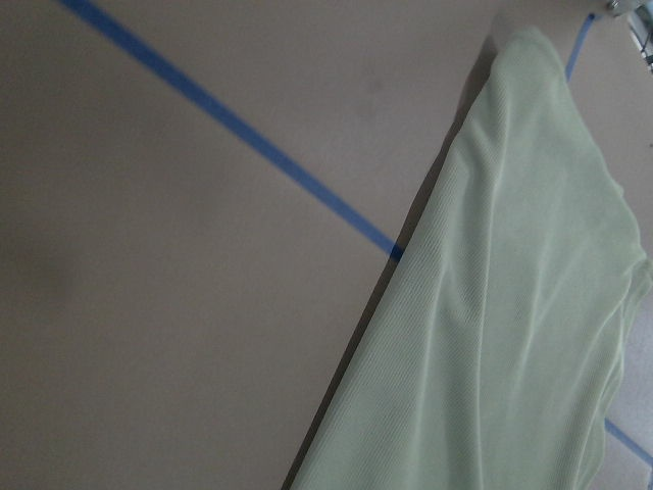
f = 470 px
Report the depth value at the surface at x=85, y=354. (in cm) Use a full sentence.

The picture puts the surface at x=85, y=354 at a depth of 20.6 centimeters.

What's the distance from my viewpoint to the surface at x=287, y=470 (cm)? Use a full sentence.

The z-distance from the camera to the surface at x=287, y=470 is 26.4 centimeters.

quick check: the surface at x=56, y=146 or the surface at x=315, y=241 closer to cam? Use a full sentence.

Looking at the surface at x=56, y=146 and the surface at x=315, y=241, what sits nearer the lens is the surface at x=56, y=146.

